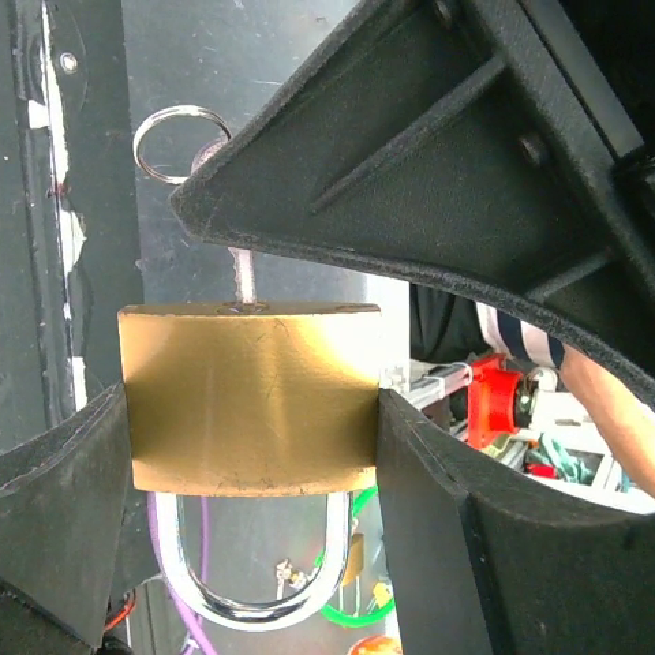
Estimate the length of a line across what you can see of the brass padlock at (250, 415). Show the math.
True size ≈ 4.8 cm
Endpoints: (250, 306), (250, 496)
Size in pixels = 496 - 306 = 190 px
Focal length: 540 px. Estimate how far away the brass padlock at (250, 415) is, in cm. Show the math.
Distance from the camera = focal length * true size / size in pixels = 540 * 4.8 / 190 = 13.6 cm
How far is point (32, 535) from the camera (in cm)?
7.8
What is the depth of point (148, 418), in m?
0.136
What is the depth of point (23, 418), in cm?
33.7
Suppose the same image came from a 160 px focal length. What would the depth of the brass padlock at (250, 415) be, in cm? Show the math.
Distance from the camera = focal length * true size / size in pixels = 160 * 4.8 / 190 = 4.0 cm
